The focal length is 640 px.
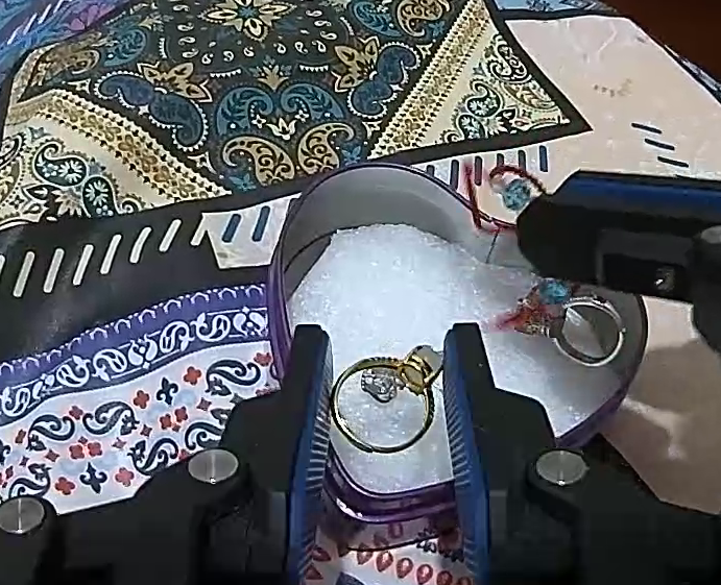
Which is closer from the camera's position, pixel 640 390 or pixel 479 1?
pixel 640 390

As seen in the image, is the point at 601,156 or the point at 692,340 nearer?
the point at 692,340

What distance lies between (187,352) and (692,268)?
0.132 meters

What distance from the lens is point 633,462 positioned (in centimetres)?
16.4

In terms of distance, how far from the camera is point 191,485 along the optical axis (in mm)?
81

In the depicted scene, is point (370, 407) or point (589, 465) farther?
point (370, 407)

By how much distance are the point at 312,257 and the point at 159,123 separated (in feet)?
0.270

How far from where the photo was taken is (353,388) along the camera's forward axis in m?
0.151

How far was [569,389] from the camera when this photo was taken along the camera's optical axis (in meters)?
0.155

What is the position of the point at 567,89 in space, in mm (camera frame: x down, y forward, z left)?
(-89, 265, -92)

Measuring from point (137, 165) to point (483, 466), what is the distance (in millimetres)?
165

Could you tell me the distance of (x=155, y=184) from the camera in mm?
209

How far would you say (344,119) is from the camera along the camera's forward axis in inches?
9.36

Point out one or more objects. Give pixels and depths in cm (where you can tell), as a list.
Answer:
- gold ring [415,373]
- quilt [244,76]: 22.8 cm
- purple heart-shaped box [298,230]: 17.0 cm
- silver ring [591,326]

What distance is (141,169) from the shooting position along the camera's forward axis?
0.676 ft

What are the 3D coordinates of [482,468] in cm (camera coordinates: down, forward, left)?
(2.4, 8.4, -1.6)

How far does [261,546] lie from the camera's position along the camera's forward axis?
0.250ft

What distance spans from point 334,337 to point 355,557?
0.185 ft
